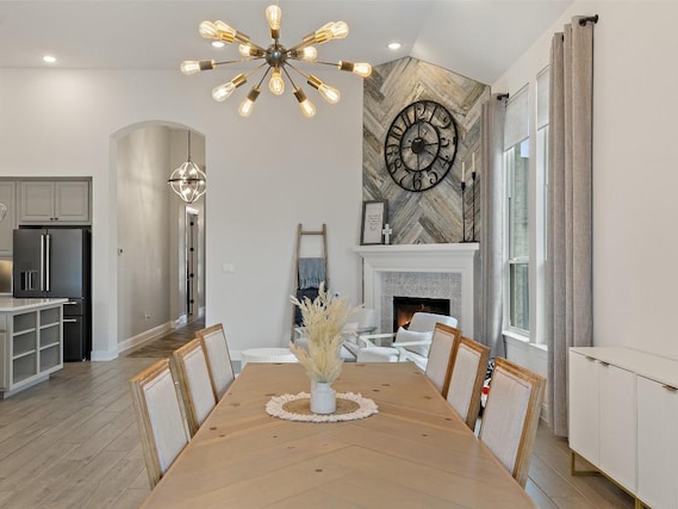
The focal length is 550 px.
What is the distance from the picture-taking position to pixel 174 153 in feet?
33.7

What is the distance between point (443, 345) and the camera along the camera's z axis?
8.46 feet

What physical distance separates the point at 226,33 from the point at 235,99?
12.8 feet

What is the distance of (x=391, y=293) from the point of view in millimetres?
6514

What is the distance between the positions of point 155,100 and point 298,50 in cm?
417

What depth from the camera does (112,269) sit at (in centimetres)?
694

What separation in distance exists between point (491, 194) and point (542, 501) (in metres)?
2.94

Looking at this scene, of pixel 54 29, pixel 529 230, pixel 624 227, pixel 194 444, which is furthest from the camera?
pixel 54 29

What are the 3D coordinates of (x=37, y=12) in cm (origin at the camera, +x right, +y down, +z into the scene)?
(-288, -231, 522)

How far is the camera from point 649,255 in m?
3.00

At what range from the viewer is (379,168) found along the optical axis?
671cm

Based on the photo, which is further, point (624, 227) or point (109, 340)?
point (109, 340)

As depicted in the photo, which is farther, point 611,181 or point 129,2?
point 129,2

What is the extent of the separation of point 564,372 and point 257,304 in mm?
4040

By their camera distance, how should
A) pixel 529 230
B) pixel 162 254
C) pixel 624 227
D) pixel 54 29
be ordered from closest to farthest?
pixel 624 227 → pixel 529 230 → pixel 54 29 → pixel 162 254

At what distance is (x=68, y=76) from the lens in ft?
22.4

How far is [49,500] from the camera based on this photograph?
2.89m

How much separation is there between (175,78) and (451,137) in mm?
3502

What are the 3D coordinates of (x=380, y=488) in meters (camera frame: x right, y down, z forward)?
(0.10, 0.56, 1.33)

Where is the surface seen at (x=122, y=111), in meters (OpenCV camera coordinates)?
(-2.71, -1.79, 6.86)

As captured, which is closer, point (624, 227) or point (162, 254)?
point (624, 227)

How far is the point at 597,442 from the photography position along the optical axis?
2.94 m

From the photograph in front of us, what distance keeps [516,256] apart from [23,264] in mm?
5672
